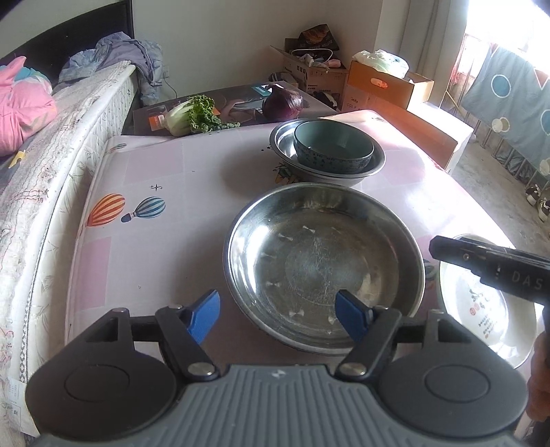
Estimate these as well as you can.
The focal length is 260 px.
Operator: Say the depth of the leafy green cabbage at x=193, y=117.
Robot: Approximately 47.4 centimeters.
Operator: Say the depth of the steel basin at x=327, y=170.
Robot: Approximately 31.3 centimeters.
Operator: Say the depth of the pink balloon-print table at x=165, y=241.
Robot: Approximately 27.5 centimeters.
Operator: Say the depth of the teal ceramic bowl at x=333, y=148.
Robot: Approximately 36.2 centimeters.
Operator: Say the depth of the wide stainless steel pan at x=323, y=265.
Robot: Approximately 26.4 centimeters.
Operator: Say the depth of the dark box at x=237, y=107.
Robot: Approximately 64.3 centimeters.
